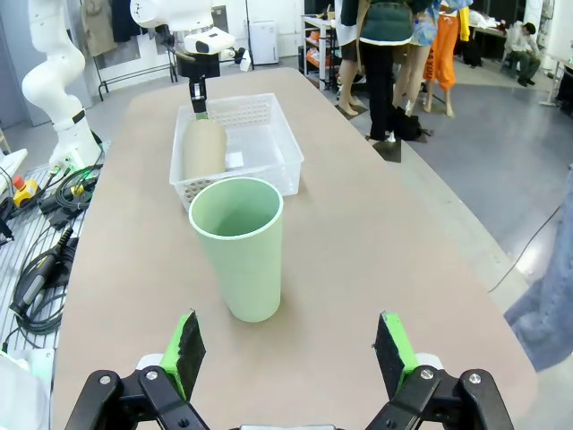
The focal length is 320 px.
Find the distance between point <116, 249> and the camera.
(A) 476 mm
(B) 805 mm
A
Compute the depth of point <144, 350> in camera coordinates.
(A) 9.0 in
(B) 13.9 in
B
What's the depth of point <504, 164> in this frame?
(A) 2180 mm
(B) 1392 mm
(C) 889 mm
A
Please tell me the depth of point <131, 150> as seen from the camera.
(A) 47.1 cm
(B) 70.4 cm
B
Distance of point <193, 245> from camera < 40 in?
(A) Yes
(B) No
A
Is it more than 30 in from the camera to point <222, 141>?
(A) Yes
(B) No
B
